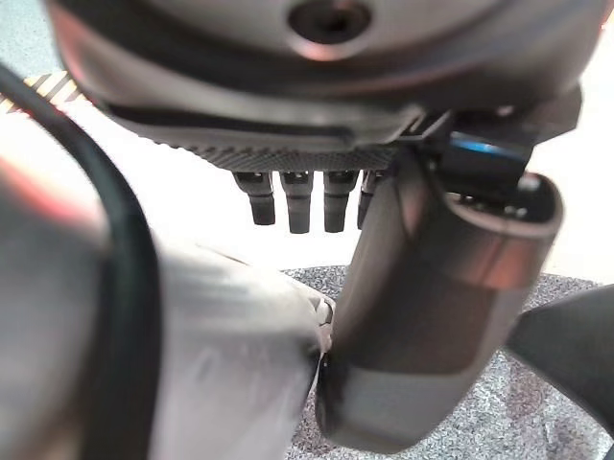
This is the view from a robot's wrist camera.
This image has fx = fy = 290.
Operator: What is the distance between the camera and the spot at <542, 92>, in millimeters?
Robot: Maybe 52 mm.
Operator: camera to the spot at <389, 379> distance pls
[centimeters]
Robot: 8.0 cm from the camera.
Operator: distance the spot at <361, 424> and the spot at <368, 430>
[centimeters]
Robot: I get 0.4 cm.
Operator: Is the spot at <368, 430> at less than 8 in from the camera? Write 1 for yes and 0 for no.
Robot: 1
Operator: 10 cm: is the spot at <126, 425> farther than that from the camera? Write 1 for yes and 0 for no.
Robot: 0
